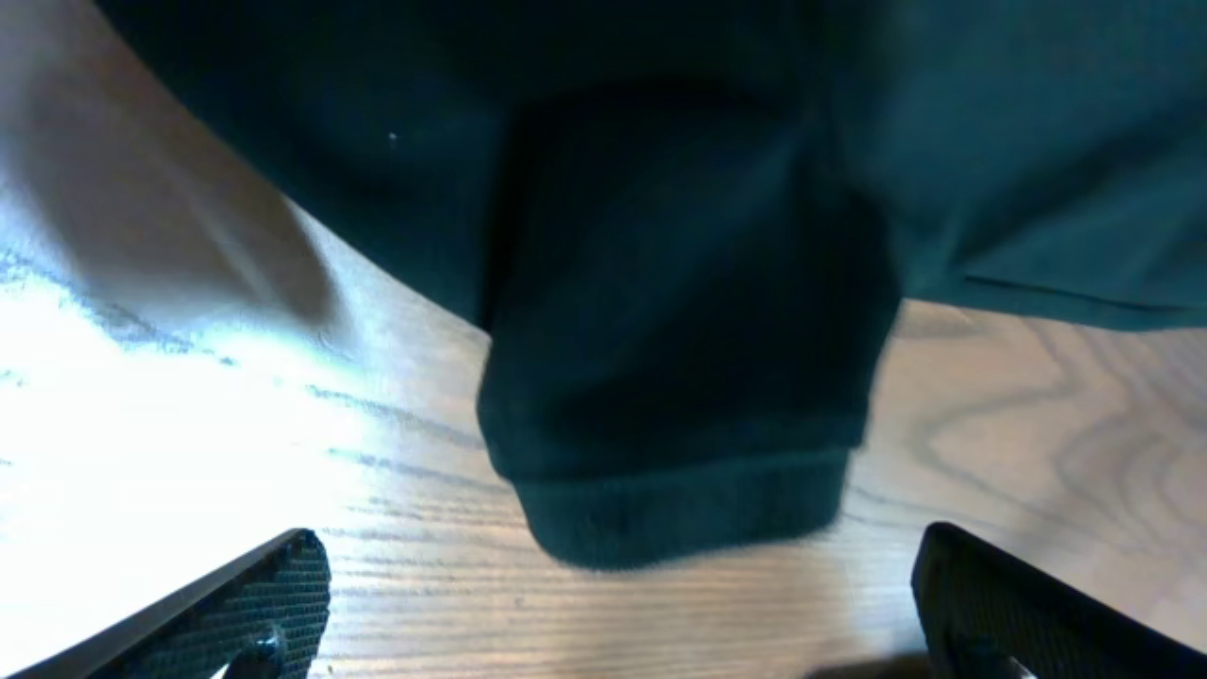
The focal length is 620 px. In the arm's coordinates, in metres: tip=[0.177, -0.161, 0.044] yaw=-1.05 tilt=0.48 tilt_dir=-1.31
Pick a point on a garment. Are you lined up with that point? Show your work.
Garment: at (668, 182)
Going straight down, the gripper lands at: (590, 537)
Error right in the image ≈ 0.027 m
Error up in the image ≈ 0.047 m
Image right, in the arm's axes = (cos(yaw), sin(yaw)) = (cos(-1.05), sin(-1.05)) = (0.498, -0.867)
Image up, in the arm's axes = (-sin(yaw), cos(yaw)) = (0.867, 0.498)
Move = error right * image right + error up * image up = 0.027 * (0.498, -0.867) + 0.047 * (0.867, 0.498) = (0.054, 0.000) m
New position = tip + move = (0.177, -0.161) + (0.054, 0.000) = (0.231, -0.161) m
Distance to move = sqrt(0.054^2 + 0.000^2) = 0.054 m
Lined up (within 0.02 m)? 0.054 >= 0.02, so no
